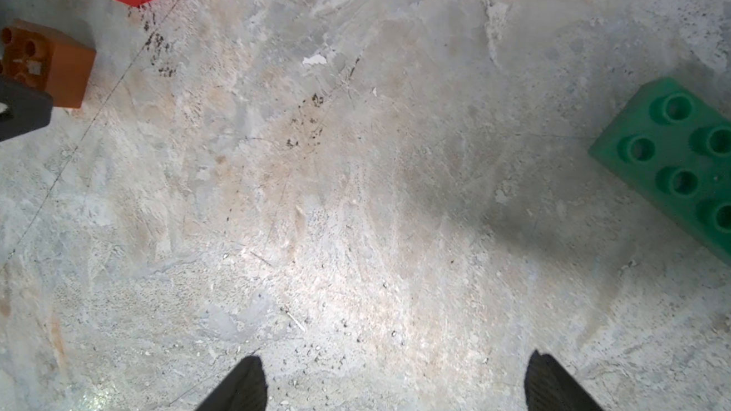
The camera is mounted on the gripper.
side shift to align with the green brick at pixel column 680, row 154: 0.10 meters to the right
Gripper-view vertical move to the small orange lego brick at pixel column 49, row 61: up
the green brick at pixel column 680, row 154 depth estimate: 0.13 meters
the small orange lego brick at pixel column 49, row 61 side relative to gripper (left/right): left
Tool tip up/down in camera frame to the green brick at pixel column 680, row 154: up
